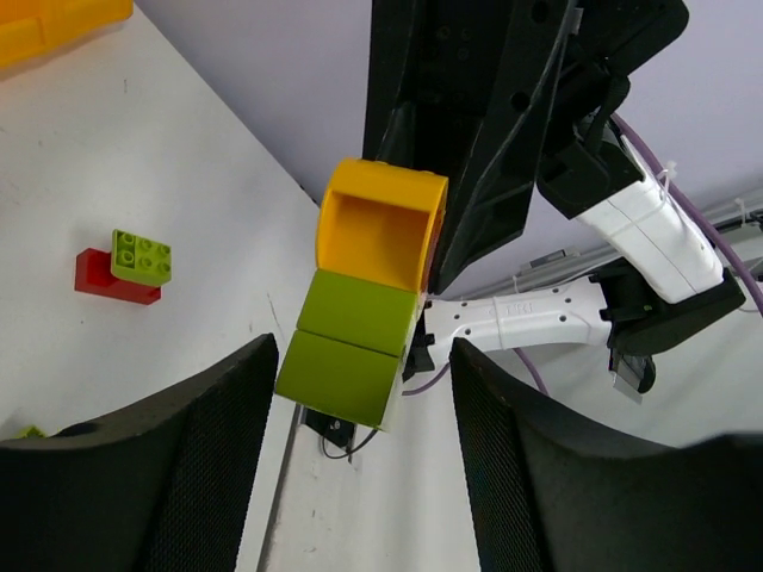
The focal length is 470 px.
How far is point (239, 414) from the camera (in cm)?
11.4
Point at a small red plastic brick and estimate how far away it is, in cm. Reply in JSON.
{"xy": [93, 279], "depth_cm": 36.6}
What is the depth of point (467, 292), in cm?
92.8
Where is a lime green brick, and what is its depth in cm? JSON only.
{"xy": [141, 261], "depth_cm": 36.0}
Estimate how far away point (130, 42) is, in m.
0.508
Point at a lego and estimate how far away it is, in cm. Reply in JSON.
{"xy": [379, 223], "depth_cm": 13.5}
